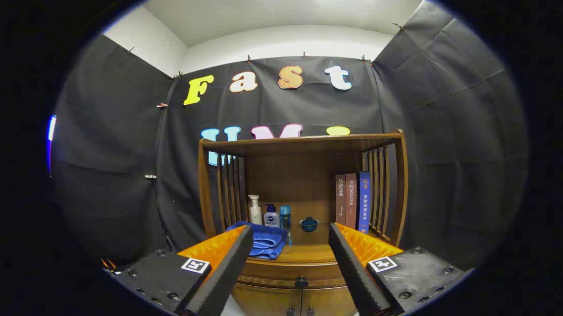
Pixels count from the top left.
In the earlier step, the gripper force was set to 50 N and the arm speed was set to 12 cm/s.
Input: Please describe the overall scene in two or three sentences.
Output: A wooden shelf unit with slatted sides stands against a backdrop of black fabric decorated with colourful cut-out letters. On the shelf are a folded blue cloth, several bottles, a small dark round object and a row of upright books. Two gripper fingers with orange parts and black-and-white markers extend into the view from below.
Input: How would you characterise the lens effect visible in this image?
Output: The image shows a wide-angle fisheye view with dark, rounded edges.
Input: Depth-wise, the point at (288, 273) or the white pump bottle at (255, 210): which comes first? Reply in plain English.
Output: Of the white pump bottle at (255, 210) and the point at (288, 273), the one nearer the lens is the point at (288, 273).
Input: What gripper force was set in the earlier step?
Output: 50 N
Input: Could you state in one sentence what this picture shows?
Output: The picture shows a gripper facing a wooden shelf that holds books, bottles and a blue cloth, with black fabric hung around it.
